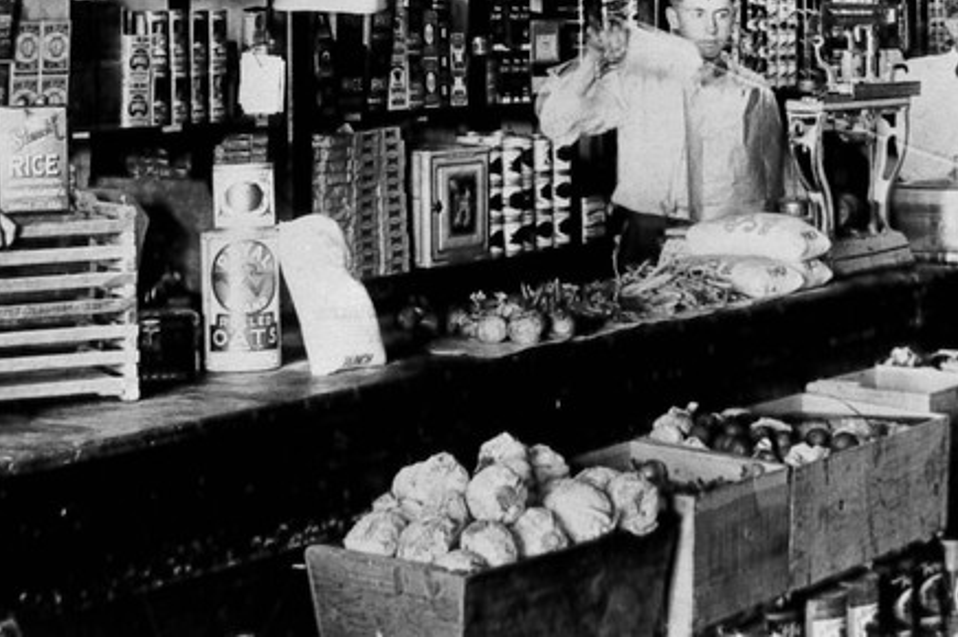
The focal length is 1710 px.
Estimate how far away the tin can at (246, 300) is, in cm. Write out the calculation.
Opposite edges: (241, 229), (241, 372)
Actual span: about 24.6 cm
Apparent span = 372 - 229 = 143 px
Distance from the camera = focal length * actual span / apparent span = 1710 * 24.6 / 143 = 294.2 cm
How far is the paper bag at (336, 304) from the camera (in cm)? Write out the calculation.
Opposite edges: (306, 214), (352, 370)
Actual span: about 28.0 cm
Apparent span = sqrt((352 - 306)^2 + (370 - 214)^2) = 163 px
Distance from the camera = focal length * actual span / apparent span = 1710 * 28.0 / 163 = 293.7 cm
